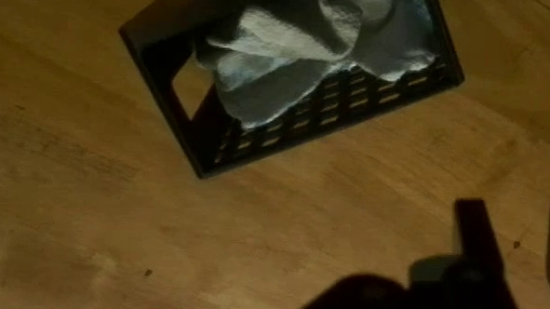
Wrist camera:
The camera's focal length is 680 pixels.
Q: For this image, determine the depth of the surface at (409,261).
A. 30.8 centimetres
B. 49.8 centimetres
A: B. 49.8 centimetres
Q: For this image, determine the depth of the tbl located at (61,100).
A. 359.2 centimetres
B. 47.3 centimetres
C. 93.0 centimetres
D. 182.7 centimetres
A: B. 47.3 centimetres
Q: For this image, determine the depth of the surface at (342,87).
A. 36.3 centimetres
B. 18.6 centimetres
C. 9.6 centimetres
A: A. 36.3 centimetres
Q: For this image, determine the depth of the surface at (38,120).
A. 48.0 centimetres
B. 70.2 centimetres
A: A. 48.0 centimetres
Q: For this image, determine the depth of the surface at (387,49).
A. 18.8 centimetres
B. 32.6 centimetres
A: B. 32.6 centimetres
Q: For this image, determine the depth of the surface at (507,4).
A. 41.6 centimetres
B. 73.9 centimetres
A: A. 41.6 centimetres
